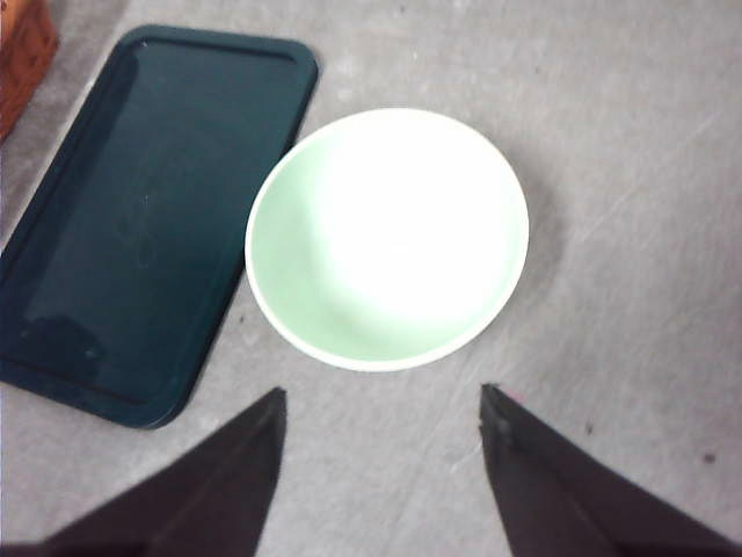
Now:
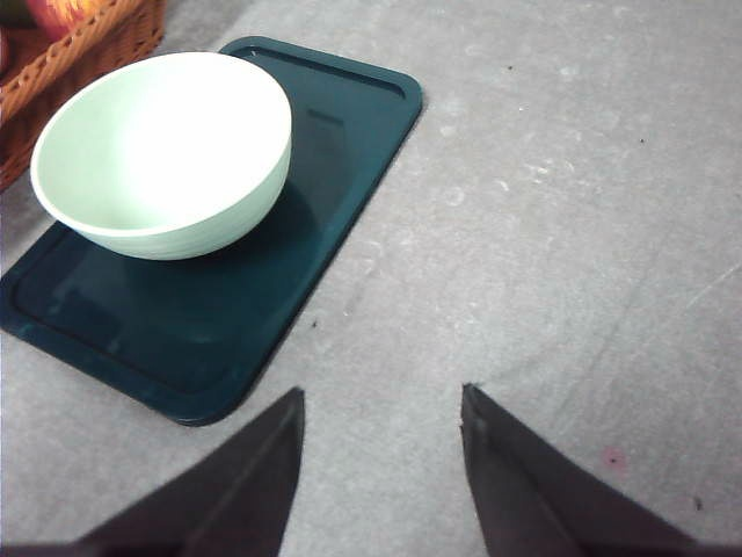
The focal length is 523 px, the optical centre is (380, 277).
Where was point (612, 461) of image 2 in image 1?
hidden
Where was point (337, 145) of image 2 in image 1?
[240, 132]
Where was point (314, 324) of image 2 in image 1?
[242, 318]
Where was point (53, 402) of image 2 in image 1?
[32, 427]
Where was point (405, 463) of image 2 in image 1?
[333, 432]
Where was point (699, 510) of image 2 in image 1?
[589, 434]
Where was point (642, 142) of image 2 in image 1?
[538, 71]
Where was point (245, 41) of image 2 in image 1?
[137, 32]
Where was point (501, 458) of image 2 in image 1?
on the gripper
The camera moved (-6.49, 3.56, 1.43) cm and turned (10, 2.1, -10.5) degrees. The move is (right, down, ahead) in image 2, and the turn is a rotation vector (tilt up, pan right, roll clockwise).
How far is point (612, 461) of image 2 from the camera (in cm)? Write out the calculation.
Same point in image 1: hidden, so can't triangulate
Estimated depth ≈ 23.9 cm
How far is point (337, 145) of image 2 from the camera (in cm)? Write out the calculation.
Same point in image 1: (240, 132)
Lens distortion: small
Without the rotation = (240, 132) rotated by (-10, -2.1, 10.5) degrees = (245, 201)
Parallax in x = 245 - 337 = -92 px
Pixels from centre = 245 - 380 = -135 px
Depth = (focal length × move right - pixels from centre × move ahead) / parallax = (523 × (-6.49) - (-135) × 1.43) / (-92) = (-3394.27 - (-193.05)) / (-92) = -3201.22 / (-92) = 34.8 cm
